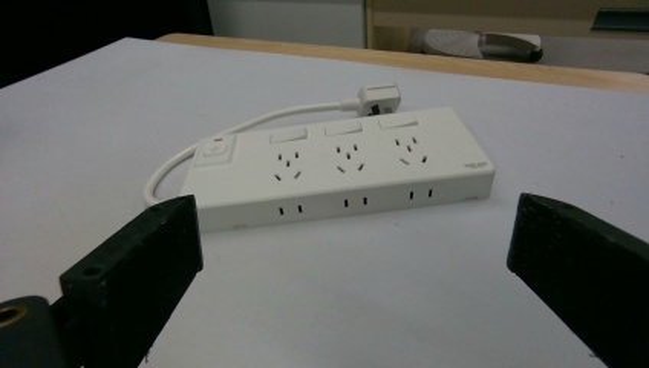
Between the surface at [29, 89] and the surface at [337, 187], the object deeper in the scene is the surface at [29, 89].
The camera is separated from the surface at [94, 284] by 5.7 centimeters.
The surface at [398, 335] and the surface at [326, 187] are 9.6 centimeters apart.
The camera is separated from the surface at [326, 187] by 21.7 centimeters.
In this photo, of the surface at [409, 48] and the surface at [398, 335], the more distant one is the surface at [409, 48].
Taking depth into account, the surface at [277, 151] and the surface at [29, 89] are 47.4 centimeters apart.
